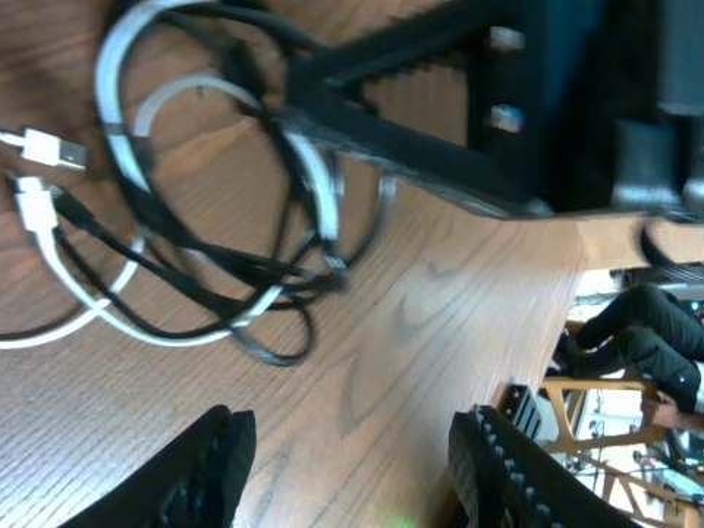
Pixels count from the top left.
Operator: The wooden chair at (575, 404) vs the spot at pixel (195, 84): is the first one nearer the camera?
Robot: no
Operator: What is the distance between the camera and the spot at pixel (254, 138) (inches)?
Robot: 12.7 in
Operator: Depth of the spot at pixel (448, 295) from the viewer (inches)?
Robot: 19.1 in
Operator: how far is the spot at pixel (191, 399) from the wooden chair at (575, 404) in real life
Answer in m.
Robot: 2.159 m
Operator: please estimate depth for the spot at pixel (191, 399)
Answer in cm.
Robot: 27.5 cm
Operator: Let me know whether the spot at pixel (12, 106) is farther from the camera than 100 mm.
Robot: yes
